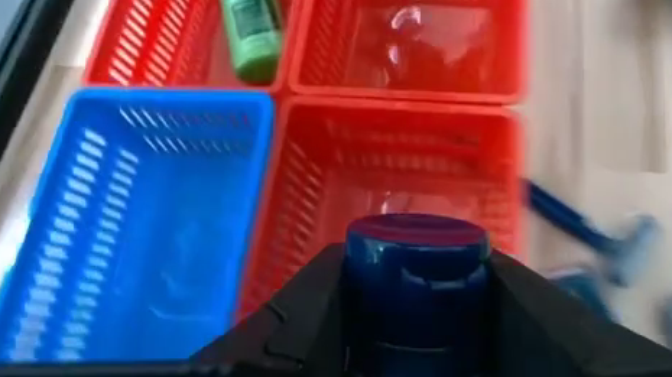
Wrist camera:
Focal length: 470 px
Tell me the distance from the camera to the spot at (77, 214). [cm] Answer: 24.9 cm
For this photo, is the spot at (471, 57) or the dark blue-capped bottle located at (416, 298) closer to the camera? Answer: the dark blue-capped bottle located at (416, 298)
What distance is there between the spot at (343, 93) and the dark blue-capped bottle located at (416, 298)? [cm] Answer: 15.4 cm
At what distance from the camera does the spot at (343, 93) appear? [cm] Answer: 22.0 cm
Estimate, in the real 3D scene, the distance from the spot at (77, 214) to the spot at (240, 276). [cm] Answer: 11.0 cm
When you look at this picture and think about how far things are from the camera, which would you say is nearer, the spot at (487, 35) or the spot at (240, 276)? Answer: the spot at (240, 276)
Estimate the distance from the camera to the spot at (276, 351). [cm] Answer: 6.1 cm
